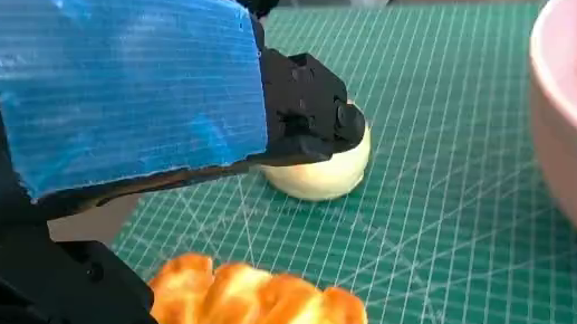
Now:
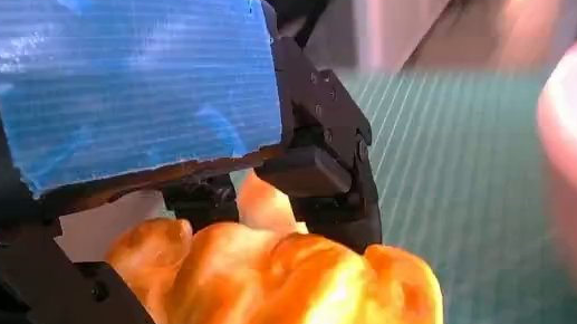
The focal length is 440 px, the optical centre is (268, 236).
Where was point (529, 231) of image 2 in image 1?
[512, 159]
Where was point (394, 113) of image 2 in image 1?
[390, 44]
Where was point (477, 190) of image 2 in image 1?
[466, 121]
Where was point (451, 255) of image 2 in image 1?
[441, 183]
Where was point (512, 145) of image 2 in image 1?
[502, 76]
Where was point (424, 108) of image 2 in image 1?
[419, 39]
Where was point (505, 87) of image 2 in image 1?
[498, 15]
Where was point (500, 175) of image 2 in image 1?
[489, 106]
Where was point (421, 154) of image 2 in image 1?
[415, 87]
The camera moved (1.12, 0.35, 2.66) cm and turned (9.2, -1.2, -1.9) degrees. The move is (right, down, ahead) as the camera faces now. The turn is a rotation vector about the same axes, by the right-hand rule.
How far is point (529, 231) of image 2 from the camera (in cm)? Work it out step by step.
In image 1: (512, 159)
Lens distortion: small
Without the rotation = (512, 159) rotated by (-9.2, 1.2, 1.9) degrees = (522, 238)
Disparity in x = 522 - 529 = -7 px, too small to triangulate
Depth by eye ≈ 24.0 cm
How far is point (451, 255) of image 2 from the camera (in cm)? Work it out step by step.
In image 1: (441, 183)
Lens distortion: small
Without the rotation = (441, 183) rotated by (-9.2, 1.2, 1.9) degrees = (451, 260)
Disparity in y = 260 - 255 = 5 px, too small to triangulate
Depth by eye ≈ 23.9 cm
